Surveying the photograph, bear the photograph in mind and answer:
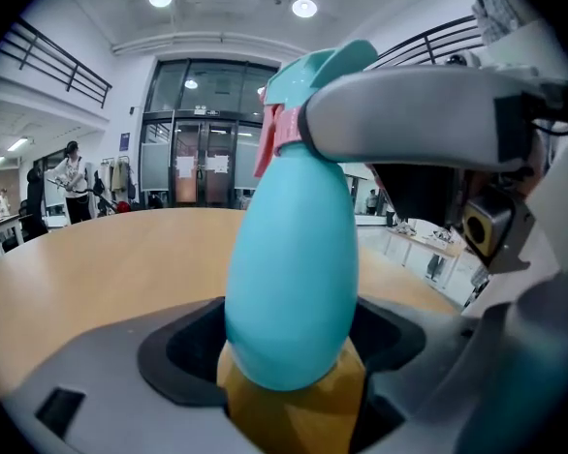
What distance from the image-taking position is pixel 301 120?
0.175 feet

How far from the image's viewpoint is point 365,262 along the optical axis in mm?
271

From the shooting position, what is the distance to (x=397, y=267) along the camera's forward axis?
257 millimetres

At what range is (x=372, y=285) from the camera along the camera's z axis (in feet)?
0.657

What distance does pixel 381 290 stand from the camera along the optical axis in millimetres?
185

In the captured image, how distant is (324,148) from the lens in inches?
2.12

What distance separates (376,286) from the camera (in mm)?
197

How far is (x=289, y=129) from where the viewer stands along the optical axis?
59 mm

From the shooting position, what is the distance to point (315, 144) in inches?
2.19
